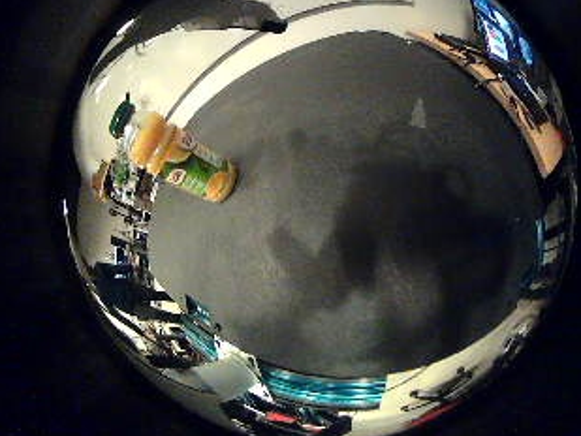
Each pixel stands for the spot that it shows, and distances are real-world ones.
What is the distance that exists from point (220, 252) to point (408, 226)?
0.739ft

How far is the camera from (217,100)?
1.620ft

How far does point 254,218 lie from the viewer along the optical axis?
0.599 ft

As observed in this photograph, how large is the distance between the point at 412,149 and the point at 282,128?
0.186 m

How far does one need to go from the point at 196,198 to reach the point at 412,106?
40.9cm

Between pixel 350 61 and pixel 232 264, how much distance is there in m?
0.441

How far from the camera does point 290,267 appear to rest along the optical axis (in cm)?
14.6

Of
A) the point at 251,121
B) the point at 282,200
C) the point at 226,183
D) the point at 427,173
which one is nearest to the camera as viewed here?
the point at 427,173

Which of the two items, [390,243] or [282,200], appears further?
[282,200]

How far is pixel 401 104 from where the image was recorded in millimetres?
112

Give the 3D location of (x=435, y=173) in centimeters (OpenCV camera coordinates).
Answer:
(13.4, -3.3, 8.9)

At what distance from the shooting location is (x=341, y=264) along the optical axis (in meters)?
0.123

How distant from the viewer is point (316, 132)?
0.166 metres

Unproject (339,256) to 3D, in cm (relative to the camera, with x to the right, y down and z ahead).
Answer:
(4.2, 3.6, 12.5)

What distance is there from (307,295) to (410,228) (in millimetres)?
110

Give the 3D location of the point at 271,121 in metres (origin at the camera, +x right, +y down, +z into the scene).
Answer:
(-0.040, -0.168, 0.221)

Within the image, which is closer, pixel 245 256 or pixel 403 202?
pixel 403 202

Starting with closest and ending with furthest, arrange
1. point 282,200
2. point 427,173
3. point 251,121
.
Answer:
1. point 427,173
2. point 282,200
3. point 251,121

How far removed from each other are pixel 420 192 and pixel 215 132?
0.467 meters

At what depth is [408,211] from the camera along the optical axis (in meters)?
0.100

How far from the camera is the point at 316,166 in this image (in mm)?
155

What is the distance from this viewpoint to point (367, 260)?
0.112 metres

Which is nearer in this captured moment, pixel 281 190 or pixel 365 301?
pixel 365 301
